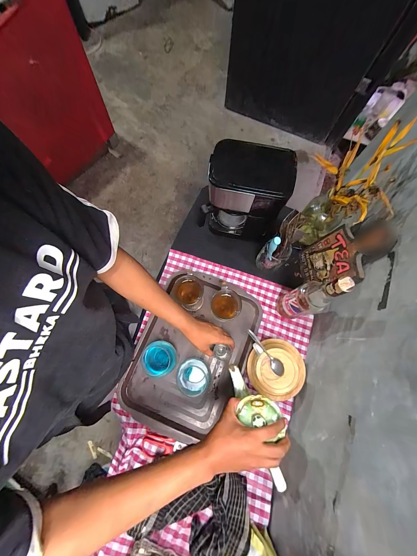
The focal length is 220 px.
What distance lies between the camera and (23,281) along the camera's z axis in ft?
0.707

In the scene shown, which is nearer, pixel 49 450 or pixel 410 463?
pixel 410 463

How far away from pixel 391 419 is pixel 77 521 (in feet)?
1.475

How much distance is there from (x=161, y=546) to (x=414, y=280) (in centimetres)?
76.4

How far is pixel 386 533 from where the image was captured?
281 mm

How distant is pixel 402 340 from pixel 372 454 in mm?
180

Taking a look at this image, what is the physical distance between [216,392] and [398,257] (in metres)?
0.538

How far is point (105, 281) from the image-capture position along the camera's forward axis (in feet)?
1.396

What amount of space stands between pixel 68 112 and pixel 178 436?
6.018 feet

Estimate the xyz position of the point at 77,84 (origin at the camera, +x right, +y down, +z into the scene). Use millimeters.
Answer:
(-726, -1073, 1220)

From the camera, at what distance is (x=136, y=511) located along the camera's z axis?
31.0cm

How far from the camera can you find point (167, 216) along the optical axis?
159.5cm

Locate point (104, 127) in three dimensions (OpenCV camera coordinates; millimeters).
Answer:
(-700, -1016, 1482)

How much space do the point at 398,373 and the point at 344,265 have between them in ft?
0.917

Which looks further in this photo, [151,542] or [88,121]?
[88,121]

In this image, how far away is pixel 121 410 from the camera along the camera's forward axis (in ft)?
1.911

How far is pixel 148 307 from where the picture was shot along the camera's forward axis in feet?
1.577

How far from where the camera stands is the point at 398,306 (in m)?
0.387

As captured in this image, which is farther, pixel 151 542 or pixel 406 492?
pixel 151 542

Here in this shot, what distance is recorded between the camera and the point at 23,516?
247 mm

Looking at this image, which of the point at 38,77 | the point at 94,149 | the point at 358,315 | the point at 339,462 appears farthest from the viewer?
the point at 94,149

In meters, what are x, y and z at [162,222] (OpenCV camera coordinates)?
(-0.333, -0.401, 1.586)

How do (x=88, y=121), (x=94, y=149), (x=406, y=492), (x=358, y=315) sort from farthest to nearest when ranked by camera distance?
1. (x=94, y=149)
2. (x=88, y=121)
3. (x=358, y=315)
4. (x=406, y=492)
